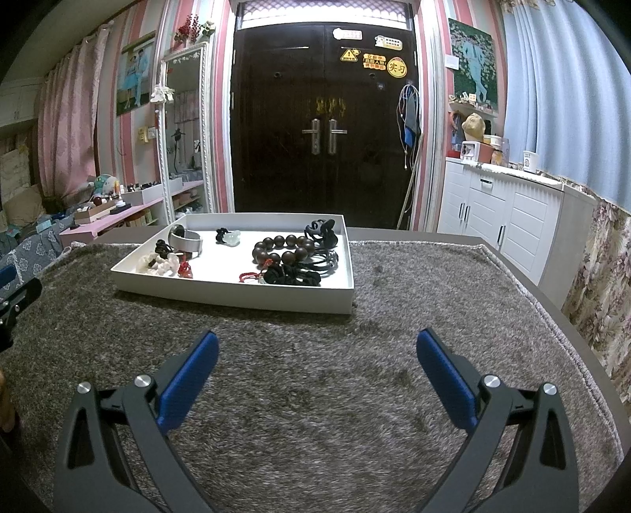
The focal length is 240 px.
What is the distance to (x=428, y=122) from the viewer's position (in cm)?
140.7

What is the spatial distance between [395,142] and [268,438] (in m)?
1.91

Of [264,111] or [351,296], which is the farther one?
[264,111]

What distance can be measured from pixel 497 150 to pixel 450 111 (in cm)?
44.8

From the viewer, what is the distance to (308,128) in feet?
5.32

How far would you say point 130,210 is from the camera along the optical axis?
1201 millimetres

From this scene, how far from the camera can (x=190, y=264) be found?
342mm

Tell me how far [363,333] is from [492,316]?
0.568ft

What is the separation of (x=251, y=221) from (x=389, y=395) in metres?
0.39

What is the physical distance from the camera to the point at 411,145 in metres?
1.60

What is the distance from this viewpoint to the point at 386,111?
152.2 cm

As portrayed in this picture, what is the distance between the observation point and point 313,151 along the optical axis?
1.70m

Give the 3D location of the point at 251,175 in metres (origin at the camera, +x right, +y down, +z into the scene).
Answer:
(-0.517, -0.665, 1.803)

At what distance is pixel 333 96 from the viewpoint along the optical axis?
1502 millimetres

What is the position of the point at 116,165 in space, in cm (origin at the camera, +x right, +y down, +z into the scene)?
(-169.7, -79.5, 142.6)

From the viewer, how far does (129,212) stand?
3.848 ft

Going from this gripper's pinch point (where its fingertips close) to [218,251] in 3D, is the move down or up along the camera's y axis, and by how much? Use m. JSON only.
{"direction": "up", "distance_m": 0.050}

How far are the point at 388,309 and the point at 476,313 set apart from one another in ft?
0.39

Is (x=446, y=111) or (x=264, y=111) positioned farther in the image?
(x=264, y=111)

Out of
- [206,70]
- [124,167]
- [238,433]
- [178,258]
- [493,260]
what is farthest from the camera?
[124,167]

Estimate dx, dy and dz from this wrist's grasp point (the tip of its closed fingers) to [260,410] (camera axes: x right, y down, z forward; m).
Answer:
(-0.043, 0.075, 0.022)

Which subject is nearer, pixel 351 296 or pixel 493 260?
pixel 351 296

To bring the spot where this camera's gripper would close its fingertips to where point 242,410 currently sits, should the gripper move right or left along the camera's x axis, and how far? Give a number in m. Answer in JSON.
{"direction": "left", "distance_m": 0.056}

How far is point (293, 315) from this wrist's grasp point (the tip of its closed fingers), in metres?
0.13

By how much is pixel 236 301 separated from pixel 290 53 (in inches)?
76.70

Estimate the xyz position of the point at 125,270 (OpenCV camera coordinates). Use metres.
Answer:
(-0.287, 0.016, 0.283)

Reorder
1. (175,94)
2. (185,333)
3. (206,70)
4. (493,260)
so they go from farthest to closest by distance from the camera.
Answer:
(175,94)
(206,70)
(493,260)
(185,333)
